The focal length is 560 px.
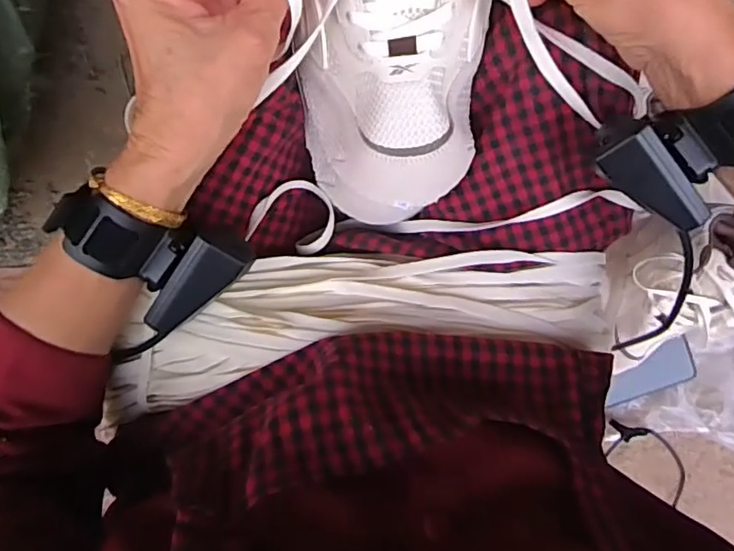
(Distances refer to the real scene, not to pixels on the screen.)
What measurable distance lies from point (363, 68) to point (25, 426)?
0.857 ft

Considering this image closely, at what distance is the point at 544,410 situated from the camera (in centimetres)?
31.1

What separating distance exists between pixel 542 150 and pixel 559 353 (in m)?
0.122

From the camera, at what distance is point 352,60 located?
0.313 m

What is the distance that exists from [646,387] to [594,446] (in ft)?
1.869

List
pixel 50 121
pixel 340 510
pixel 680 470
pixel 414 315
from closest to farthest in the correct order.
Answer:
pixel 340 510 < pixel 414 315 < pixel 50 121 < pixel 680 470

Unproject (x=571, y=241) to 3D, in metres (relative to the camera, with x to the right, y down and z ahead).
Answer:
(0.131, -0.022, 0.358)

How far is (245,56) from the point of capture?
10.16 inches

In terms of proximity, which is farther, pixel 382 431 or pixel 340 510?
pixel 382 431

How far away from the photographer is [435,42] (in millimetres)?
304

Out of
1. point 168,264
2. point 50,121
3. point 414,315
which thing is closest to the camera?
point 168,264

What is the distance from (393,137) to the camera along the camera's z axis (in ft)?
1.026

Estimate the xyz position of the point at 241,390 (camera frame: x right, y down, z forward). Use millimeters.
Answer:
(-73, 67, 327)

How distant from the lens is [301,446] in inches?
10.25

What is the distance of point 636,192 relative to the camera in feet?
1.002

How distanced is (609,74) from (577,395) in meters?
0.187

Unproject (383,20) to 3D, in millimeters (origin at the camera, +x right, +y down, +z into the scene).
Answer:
(9, -136, 298)

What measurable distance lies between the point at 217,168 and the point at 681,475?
796 millimetres

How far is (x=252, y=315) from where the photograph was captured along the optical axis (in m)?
0.342

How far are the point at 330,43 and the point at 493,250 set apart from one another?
0.517ft

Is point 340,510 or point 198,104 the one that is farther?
point 198,104

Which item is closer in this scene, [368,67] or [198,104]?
[198,104]

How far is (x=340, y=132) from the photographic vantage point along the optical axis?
33.6cm
